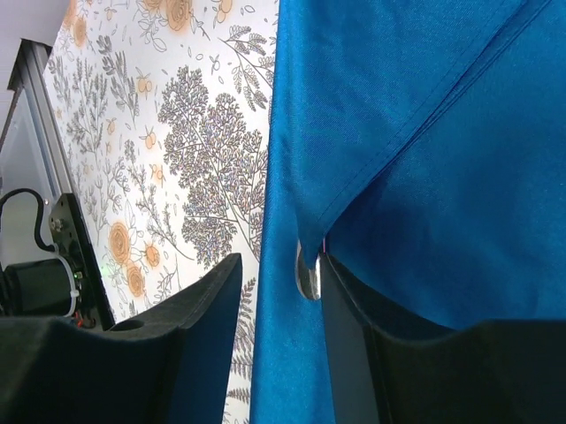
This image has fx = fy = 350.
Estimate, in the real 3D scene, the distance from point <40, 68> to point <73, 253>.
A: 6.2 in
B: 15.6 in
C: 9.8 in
C: 9.8 in
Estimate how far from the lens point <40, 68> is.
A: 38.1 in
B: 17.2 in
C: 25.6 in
B: 17.2 in
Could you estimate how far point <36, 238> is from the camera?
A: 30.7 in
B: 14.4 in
B: 14.4 in
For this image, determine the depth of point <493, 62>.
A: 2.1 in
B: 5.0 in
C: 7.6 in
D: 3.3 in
B: 5.0 in
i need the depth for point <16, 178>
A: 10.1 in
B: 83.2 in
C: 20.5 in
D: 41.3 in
C: 20.5 in
